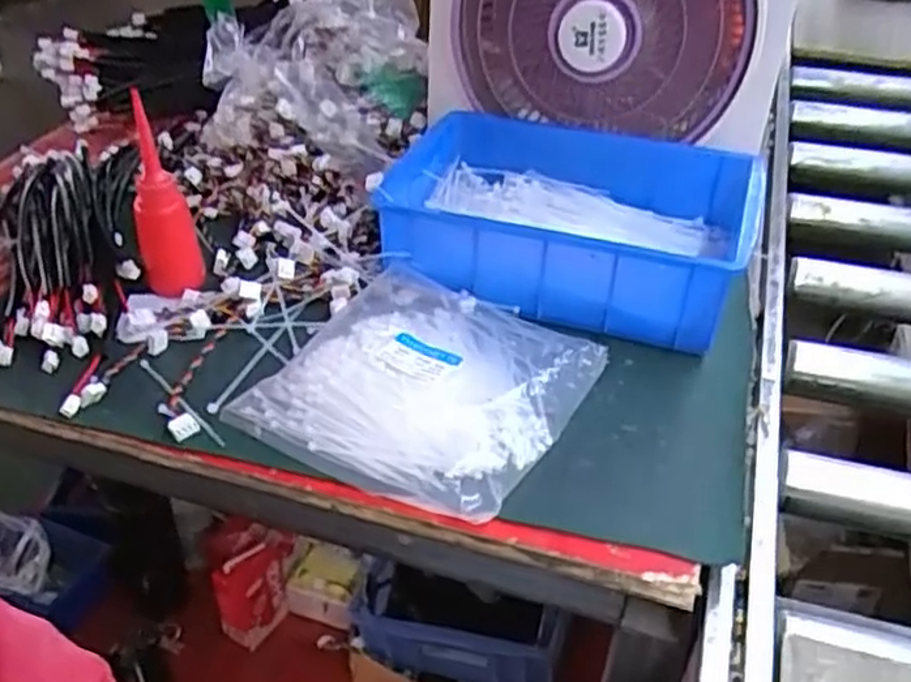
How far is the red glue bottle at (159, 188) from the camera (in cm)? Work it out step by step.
Edge pixels: (130, 89), (183, 292)
Real size ≈ 16.4 cm
Size in the image = √((183 - 130)² + (292 - 89)²) = 210 px
Focal length ≈ 840 px
Distance = focal length × real size / size in the image = 840 × 16.4 / 210 = 65.6 cm
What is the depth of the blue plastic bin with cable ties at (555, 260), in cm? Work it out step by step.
Edge pixels: (375, 198), (750, 260)
Real size ≈ 32.8 cm
Size in the image = √((750 - 375)² + (260 - 198)²) = 380 px
Distance = focal length × real size / size in the image = 840 × 32.8 / 380 = 72.5 cm
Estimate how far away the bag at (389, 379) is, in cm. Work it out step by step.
Edge pixels: (220, 418), (607, 353)
Real size ≈ 28.2 cm
Size in the image = √((607 - 220)² + (418 - 353)²) = 392 px
Distance = focal length × real size / size in the image = 840 × 28.2 / 392 = 60.4 cm
